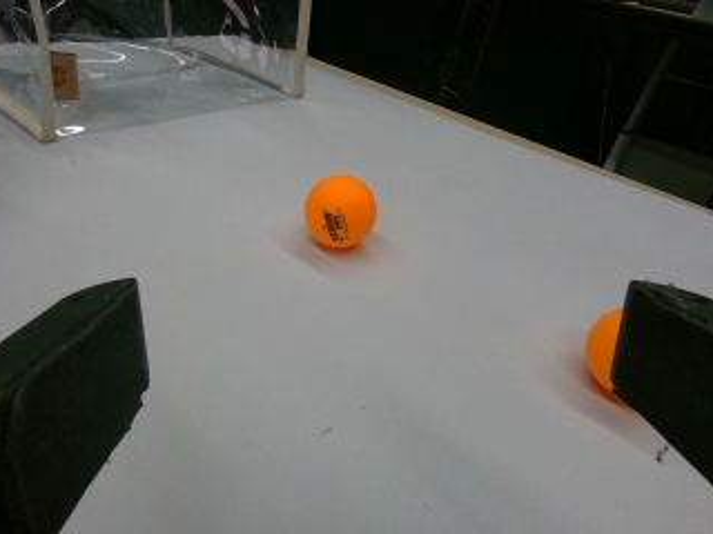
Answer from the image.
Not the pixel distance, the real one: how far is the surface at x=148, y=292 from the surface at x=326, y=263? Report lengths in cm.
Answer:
Somewhere around 9.2 cm.
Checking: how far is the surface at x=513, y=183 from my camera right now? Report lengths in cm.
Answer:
Roughly 39.9 cm from the viewpoint.
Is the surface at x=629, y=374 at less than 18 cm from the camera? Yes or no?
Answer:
Yes
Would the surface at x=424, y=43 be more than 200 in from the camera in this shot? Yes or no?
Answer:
No
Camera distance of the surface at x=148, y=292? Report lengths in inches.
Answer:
About 8.8 in from the camera.
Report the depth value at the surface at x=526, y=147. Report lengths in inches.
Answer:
18.7 in.
